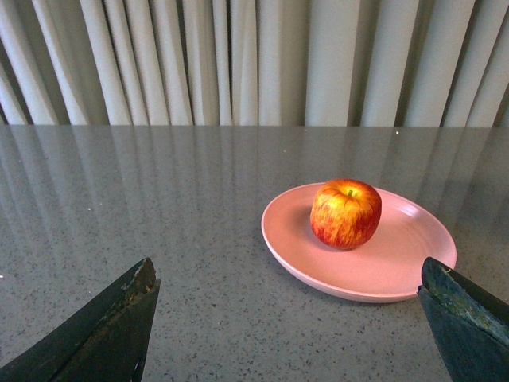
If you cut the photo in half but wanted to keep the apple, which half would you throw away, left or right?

Left

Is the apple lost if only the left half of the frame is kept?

Yes

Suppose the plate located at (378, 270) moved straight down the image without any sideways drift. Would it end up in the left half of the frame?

No

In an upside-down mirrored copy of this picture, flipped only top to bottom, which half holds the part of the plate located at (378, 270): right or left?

Right

